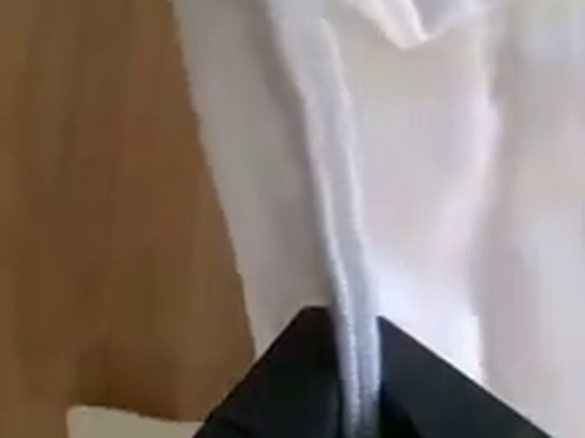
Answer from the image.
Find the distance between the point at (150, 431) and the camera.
Somewhere near 16.6 centimeters.

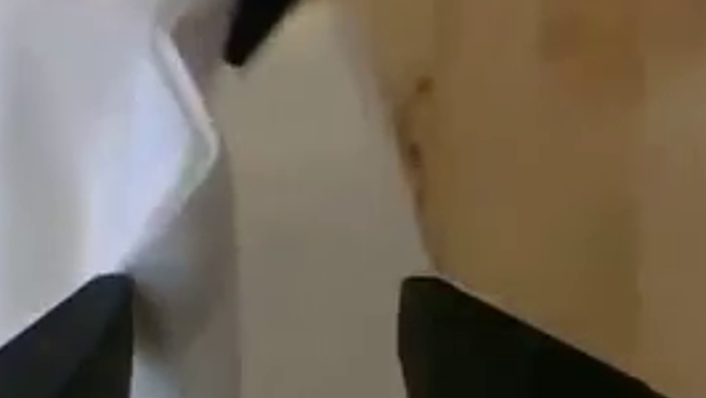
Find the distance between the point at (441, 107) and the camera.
Somewhere near 29.6 centimeters.

